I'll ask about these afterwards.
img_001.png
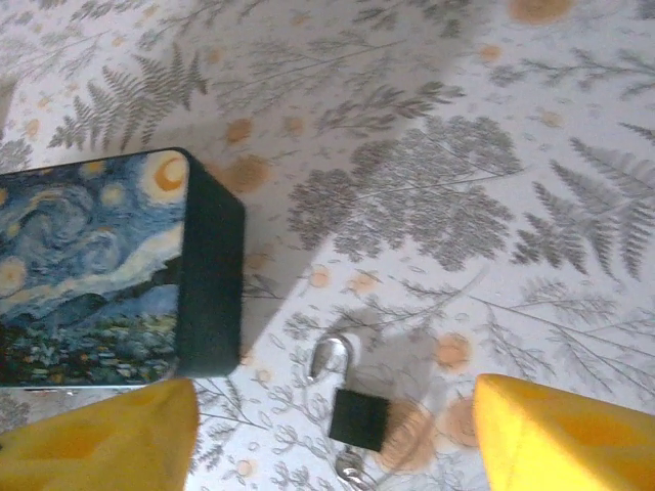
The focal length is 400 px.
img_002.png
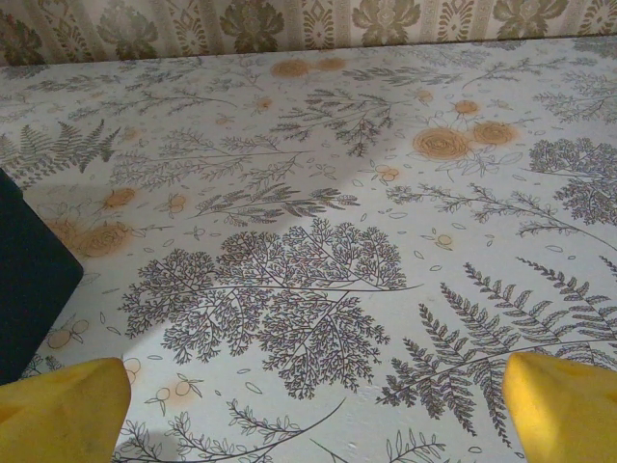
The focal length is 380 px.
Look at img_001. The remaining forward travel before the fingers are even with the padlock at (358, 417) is 3.6 inches.
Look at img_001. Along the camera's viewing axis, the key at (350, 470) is 9.0 inches out.
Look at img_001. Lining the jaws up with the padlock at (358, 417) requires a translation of 0.6 inches to the right and 4.4 inches down.
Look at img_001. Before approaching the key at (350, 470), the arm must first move 0.4 inches to the right and 5.6 inches down.
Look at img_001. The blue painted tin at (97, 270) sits 6.9 inches from the gripper's fingertips.
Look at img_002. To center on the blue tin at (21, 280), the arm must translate left.
